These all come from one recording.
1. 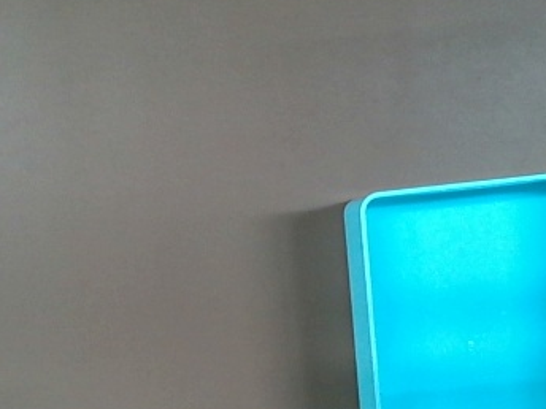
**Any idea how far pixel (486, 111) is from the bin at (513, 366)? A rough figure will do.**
25 cm

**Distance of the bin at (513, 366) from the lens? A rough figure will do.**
60 cm

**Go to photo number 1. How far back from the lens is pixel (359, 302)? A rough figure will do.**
53 cm

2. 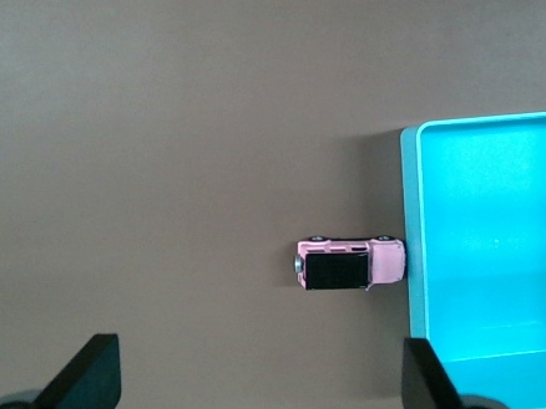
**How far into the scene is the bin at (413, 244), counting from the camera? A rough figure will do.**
53 cm

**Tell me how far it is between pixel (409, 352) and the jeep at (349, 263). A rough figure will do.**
40 cm

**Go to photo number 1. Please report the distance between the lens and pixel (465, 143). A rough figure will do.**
59 cm

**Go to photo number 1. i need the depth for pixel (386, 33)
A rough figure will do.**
58 cm

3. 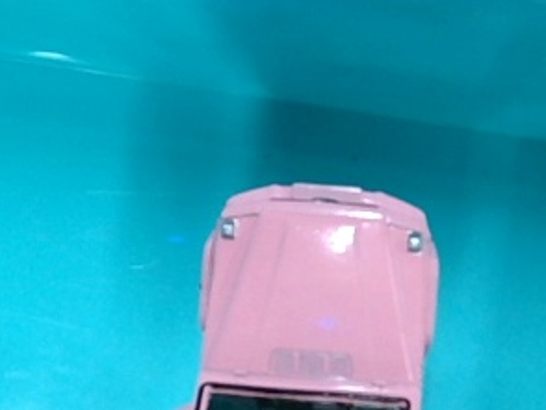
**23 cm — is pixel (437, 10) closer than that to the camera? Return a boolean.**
true

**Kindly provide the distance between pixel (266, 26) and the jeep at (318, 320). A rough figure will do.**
7 cm

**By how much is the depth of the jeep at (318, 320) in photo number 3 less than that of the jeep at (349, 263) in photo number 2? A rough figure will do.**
39 cm

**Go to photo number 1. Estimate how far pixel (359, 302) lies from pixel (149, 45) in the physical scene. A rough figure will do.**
29 cm

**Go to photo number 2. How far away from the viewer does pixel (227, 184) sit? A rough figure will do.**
57 cm

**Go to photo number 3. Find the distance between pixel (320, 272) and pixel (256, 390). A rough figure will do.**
3 cm

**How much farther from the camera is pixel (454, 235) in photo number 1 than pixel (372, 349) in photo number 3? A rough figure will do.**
44 cm

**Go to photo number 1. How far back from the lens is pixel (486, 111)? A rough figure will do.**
59 cm

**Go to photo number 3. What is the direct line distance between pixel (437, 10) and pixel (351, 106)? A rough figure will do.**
8 cm

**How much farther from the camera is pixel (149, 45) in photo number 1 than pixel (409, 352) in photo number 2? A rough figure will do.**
41 cm

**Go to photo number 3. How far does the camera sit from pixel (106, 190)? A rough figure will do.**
21 cm

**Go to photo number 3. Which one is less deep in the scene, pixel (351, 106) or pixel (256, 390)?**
pixel (256, 390)

